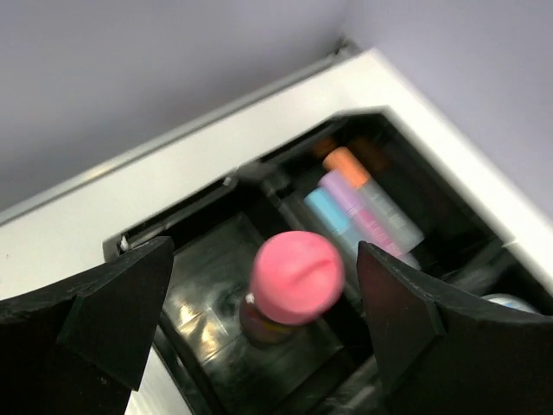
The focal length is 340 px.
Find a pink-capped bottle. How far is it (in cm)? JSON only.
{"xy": [296, 280], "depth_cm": 16.0}
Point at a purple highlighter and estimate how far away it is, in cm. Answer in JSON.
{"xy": [333, 181], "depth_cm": 31.4}
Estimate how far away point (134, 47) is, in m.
0.28
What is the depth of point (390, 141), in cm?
29.0
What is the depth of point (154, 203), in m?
0.30
